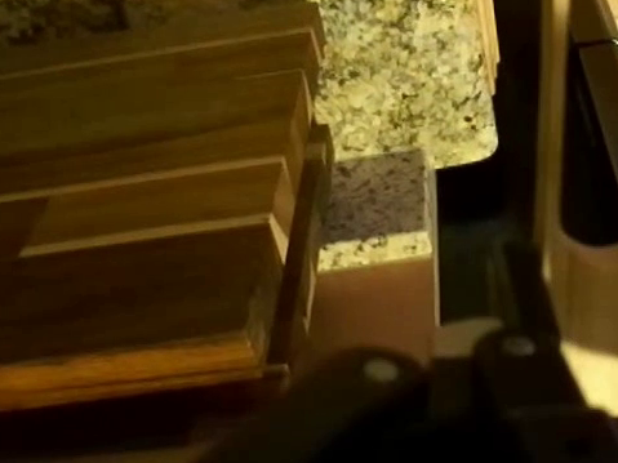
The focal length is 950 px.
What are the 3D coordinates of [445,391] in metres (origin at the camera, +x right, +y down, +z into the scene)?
(0.018, 0.021, 0.121)

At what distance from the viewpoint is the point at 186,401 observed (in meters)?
0.436

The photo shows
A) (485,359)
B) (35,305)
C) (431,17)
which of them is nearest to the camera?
(485,359)

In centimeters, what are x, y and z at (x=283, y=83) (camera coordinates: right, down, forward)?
(-1.3, -7.9, 51.2)

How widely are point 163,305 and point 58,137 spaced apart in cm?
17.2

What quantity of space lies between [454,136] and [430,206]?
67mm

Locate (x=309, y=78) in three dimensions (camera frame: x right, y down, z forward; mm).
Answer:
(1, -86, 533)

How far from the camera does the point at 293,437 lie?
11.2 cm

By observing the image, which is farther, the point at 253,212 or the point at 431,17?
the point at 431,17

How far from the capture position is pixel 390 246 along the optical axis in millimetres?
606

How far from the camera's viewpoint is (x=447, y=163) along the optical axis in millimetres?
687

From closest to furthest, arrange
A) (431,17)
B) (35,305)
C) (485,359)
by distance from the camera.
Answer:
(485,359)
(35,305)
(431,17)

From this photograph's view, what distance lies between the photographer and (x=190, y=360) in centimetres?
36.1

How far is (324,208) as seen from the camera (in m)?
0.613

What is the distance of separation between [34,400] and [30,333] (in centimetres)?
2.6

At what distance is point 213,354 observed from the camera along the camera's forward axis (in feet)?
1.178

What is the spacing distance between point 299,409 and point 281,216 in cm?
31.4

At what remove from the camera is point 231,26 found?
595 mm

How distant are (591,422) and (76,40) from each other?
22.58 inches

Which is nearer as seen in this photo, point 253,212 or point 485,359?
point 485,359

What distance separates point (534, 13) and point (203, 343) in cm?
72.6

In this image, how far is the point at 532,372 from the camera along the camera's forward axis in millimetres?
118

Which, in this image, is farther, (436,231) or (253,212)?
(436,231)
